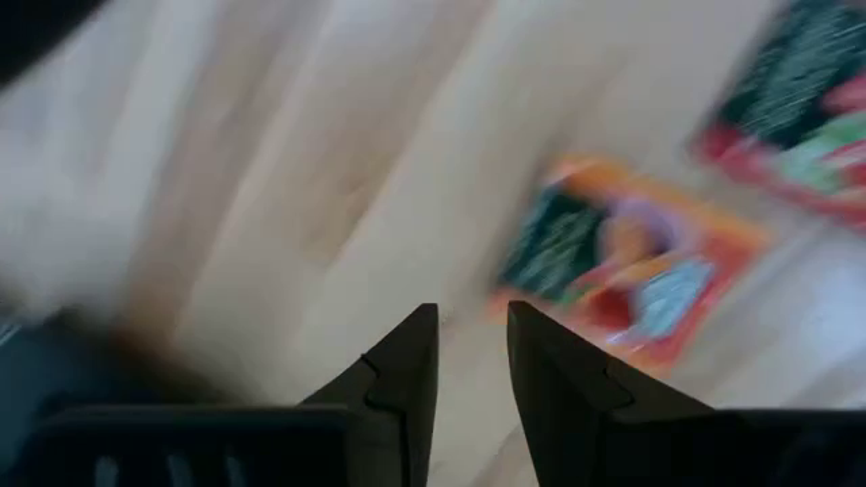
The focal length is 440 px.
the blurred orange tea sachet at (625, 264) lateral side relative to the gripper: right
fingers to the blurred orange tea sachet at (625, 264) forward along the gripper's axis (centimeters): 5.3
